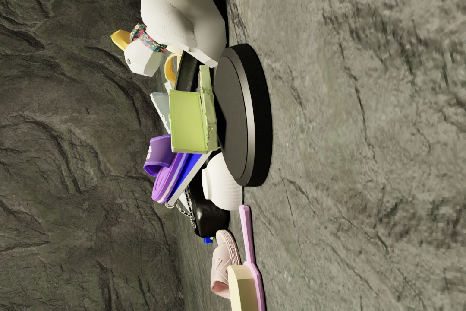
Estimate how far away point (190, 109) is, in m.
0.688
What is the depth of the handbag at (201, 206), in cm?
94.0
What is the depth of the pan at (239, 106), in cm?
69.3
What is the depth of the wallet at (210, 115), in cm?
83.6
